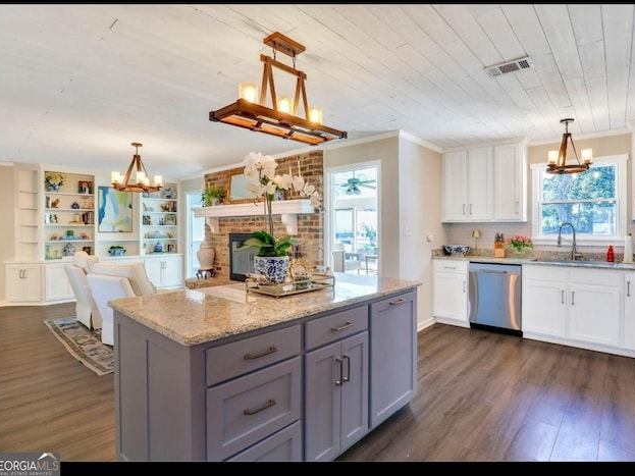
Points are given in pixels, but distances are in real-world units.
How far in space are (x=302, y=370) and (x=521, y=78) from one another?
2.65m

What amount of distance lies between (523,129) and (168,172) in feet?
20.1

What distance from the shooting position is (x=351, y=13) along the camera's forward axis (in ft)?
6.16

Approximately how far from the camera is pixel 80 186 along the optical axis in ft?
22.1

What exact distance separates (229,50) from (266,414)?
6.90ft

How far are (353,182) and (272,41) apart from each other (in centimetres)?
289

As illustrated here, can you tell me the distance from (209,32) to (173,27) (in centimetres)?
19

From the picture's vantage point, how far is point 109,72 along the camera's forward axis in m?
2.59

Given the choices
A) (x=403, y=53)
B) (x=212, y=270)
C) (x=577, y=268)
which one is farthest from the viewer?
(x=212, y=270)

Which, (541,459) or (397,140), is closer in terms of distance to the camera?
(541,459)

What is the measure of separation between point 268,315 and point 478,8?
188cm

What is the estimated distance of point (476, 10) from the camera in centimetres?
187

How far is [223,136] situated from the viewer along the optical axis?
437 centimetres

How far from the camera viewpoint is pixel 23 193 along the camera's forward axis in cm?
621

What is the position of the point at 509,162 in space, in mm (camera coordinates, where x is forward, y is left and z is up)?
(4533, -2413, 949)

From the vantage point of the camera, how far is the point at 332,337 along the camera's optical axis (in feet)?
6.25

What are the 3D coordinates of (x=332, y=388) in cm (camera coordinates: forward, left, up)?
(190, -8, -80)

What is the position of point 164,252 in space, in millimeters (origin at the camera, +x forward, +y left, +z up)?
(7797, 3333, -313)

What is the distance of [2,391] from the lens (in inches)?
110

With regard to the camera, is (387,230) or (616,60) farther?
(387,230)

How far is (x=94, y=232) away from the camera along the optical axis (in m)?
6.83

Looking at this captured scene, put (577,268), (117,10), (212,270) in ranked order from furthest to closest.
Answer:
1. (212,270)
2. (577,268)
3. (117,10)
